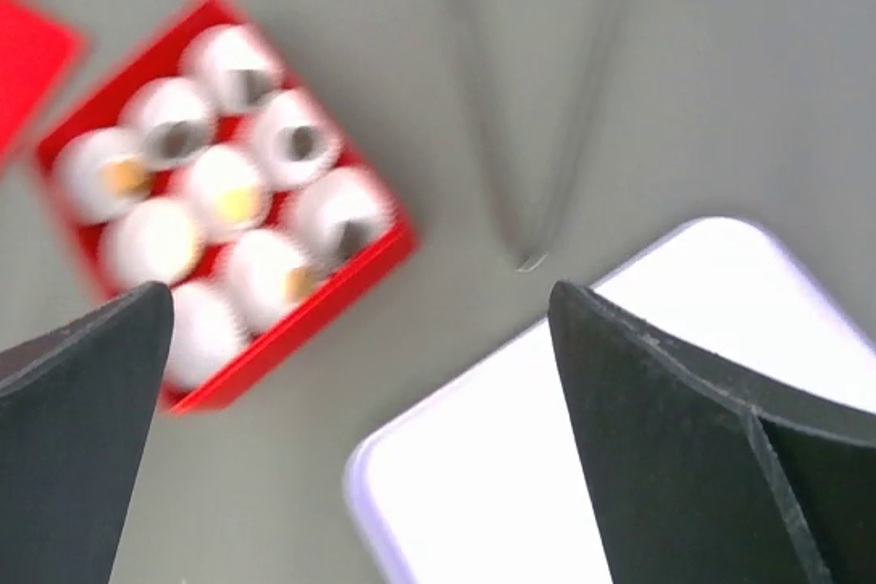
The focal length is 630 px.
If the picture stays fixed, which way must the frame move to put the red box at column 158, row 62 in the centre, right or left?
left
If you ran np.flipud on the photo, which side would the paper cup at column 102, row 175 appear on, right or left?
left
